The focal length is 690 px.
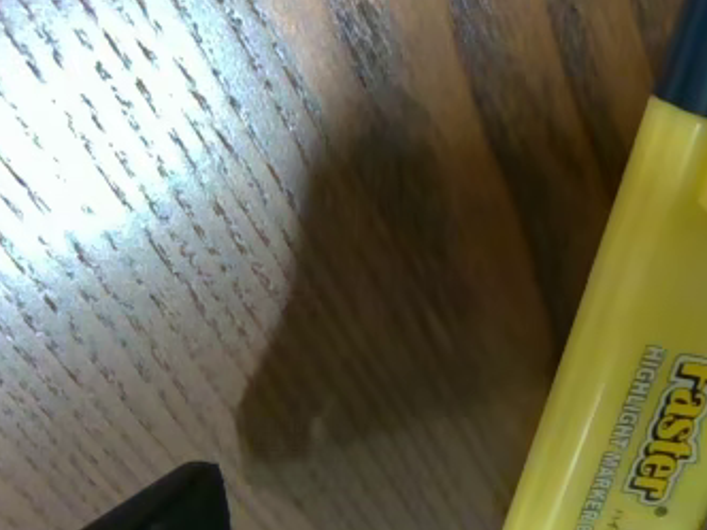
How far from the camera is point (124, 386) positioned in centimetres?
10.5

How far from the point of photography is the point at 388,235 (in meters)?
0.089

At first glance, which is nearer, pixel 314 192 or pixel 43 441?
pixel 314 192

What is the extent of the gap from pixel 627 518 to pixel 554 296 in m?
0.031

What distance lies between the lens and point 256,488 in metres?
0.111

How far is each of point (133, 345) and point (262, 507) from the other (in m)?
0.034

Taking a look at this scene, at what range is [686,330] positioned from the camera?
0.075 metres

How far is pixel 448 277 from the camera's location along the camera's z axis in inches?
3.56

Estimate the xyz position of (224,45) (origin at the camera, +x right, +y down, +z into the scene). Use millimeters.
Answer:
(-14, -25, 81)

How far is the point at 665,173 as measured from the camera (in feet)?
0.228

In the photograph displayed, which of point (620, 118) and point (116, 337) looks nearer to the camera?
point (620, 118)

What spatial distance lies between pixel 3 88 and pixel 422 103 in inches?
1.92

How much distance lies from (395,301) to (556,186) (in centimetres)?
2.6

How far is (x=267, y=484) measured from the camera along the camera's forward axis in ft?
0.363

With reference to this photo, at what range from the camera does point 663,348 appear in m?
0.076

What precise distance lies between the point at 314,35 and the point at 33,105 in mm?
35

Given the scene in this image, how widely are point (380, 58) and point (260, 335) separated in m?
0.041

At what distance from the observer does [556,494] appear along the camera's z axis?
8.8cm

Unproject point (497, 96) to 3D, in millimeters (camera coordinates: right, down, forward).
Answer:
(17, -20, 79)

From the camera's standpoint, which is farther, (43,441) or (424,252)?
(43,441)

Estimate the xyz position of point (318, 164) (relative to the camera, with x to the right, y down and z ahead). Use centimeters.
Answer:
(-0.4, -1.2, 8.6)
